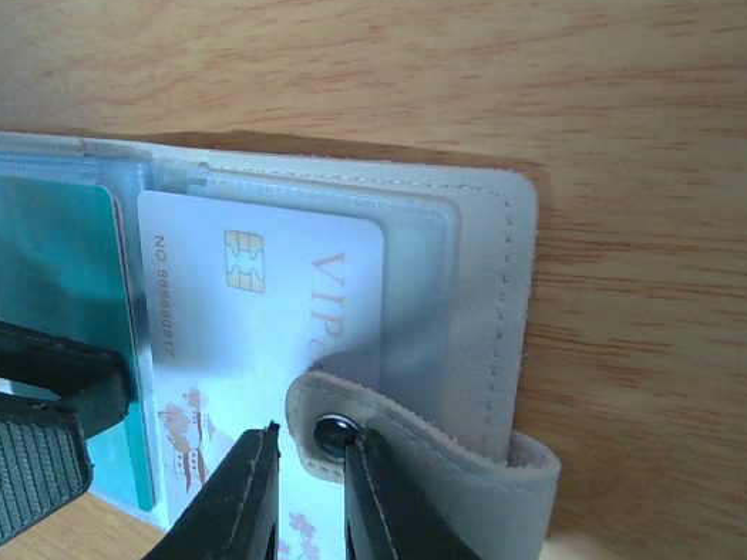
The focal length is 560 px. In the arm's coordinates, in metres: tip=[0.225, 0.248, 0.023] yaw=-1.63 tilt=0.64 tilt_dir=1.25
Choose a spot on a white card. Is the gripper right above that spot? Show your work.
White card: at (259, 292)
Where the gripper would land: (321, 449)
Error right in the image ≈ -0.017 m
Error up in the image ≈ 0.025 m
Image right, in the arm's axes = (cos(yaw), sin(yaw)) = (cos(-1.63), sin(-1.63)) = (-0.059, -0.998)
Image up, in the arm's axes = (-sin(yaw), cos(yaw)) = (0.998, -0.059)
Move = error right × image right + error up × image up = -0.017 × (-0.059, -0.998) + 0.025 × (0.998, -0.059) = (0.026, 0.015) m
Target = tip + move = (0.225, 0.248) + (0.026, 0.015) = (0.251, 0.263) m
Distance to move = √(0.026² + 0.015²) = 0.030 m
Lined up (within 0.02 m)? 0.030 ≥ 0.02, so no
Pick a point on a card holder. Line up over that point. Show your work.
Card holder: at (50, 199)
Where the gripper would land: (321, 449)
Error right in the image ≈ -0.077 m
Error up in the image ≈ 0.036 m
Image right, in the arm's axes = (cos(yaw), sin(yaw)) = (cos(-1.63), sin(-1.63)) = (-0.059, -0.998)
Image up, in the arm's axes = (-sin(yaw), cos(yaw)) = (0.998, -0.059)
Move = error right × image right + error up × image up = -0.077 × (-0.059, -0.998) + 0.036 × (0.998, -0.059) = (0.040, 0.075) m
Target = tip + move = (0.225, 0.248) + (0.040, 0.075) = (0.265, 0.323) m
Distance to move = √(0.040² + 0.075²) = 0.085 m
Lined up already (within 0.02 m)? 0.085 ≥ 0.02, so no
